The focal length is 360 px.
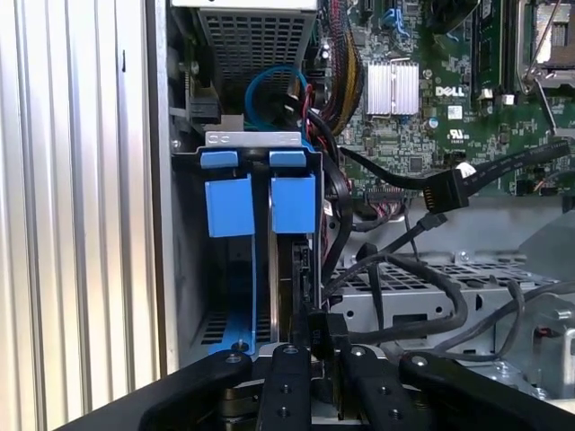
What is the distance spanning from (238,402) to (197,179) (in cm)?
11.8

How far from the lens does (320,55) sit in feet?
0.953

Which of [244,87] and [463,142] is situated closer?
[244,87]

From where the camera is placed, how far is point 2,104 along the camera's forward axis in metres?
0.295

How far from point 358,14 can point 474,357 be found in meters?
0.275

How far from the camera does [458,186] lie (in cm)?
12.2

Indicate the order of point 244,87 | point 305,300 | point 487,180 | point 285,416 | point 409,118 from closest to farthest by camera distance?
point 285,416
point 487,180
point 305,300
point 244,87
point 409,118

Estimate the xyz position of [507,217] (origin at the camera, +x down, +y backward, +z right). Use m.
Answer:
(-0.001, -0.332, 0.207)

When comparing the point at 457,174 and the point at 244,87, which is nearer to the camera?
the point at 457,174

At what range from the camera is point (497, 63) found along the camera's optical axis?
280 mm

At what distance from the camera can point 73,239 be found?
0.307m

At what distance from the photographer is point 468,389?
8.8 centimetres

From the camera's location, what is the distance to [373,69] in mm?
294

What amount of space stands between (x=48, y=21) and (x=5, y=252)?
20.0 centimetres

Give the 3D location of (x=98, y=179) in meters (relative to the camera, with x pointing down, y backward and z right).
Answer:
(-0.035, -0.306, -0.165)

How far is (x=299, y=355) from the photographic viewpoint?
0.364 ft

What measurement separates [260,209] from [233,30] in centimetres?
8.7

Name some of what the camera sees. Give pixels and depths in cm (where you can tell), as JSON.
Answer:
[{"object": "disk", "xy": [295, 269], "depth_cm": 17.4}, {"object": "small black wire connector", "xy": [320, 331]}]
